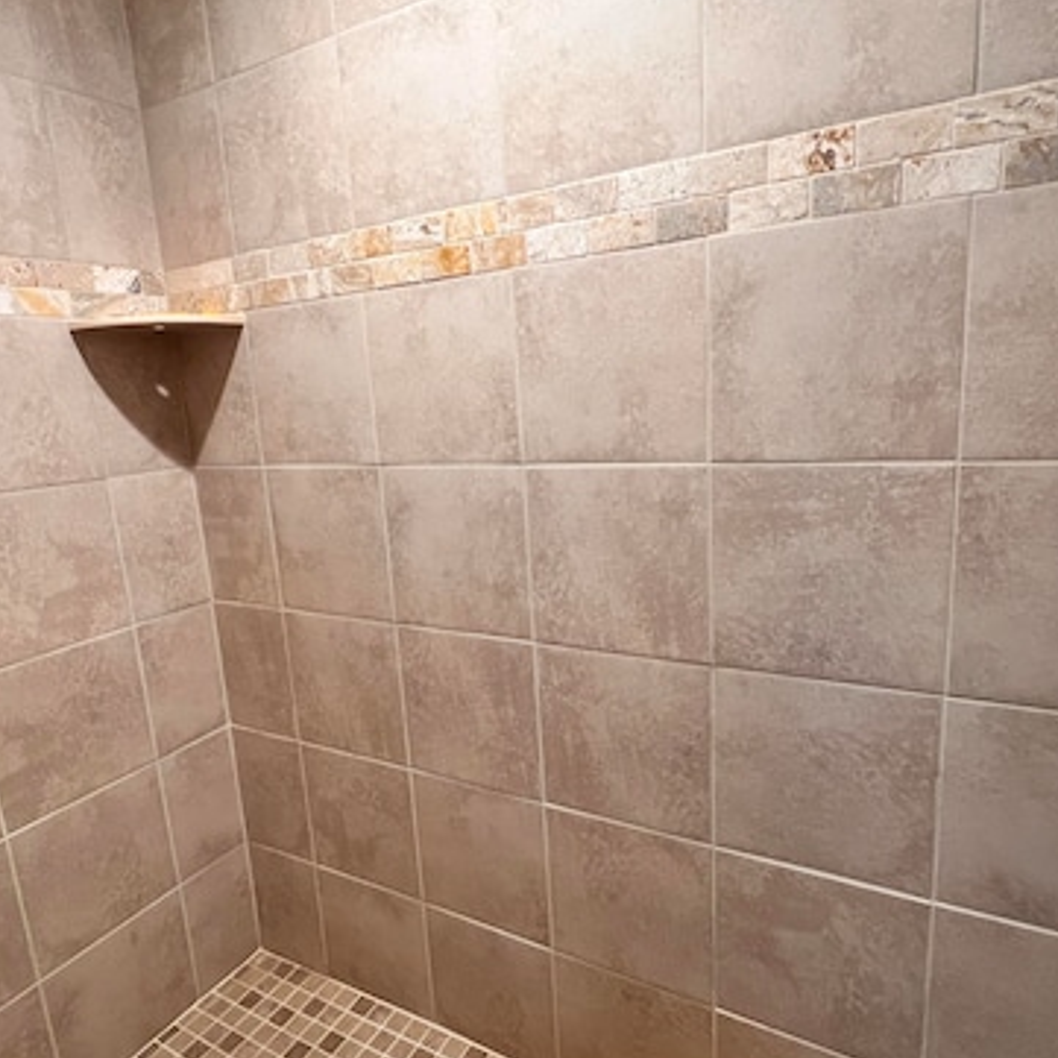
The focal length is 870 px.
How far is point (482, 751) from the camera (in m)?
1.374
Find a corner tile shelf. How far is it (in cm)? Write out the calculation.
Pixel: (156, 323)
Edge pixels: (68, 323), (244, 320)
Span in the image = sqrt((244 - 68)^2 + (323 - 320)^2) = 176 px
Actual span: about 26.9 cm
Distance = focal length * actual span / span in the image = 870 * 26.9 / 176 = 133.0 cm
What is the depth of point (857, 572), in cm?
103.5
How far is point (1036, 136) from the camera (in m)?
0.881
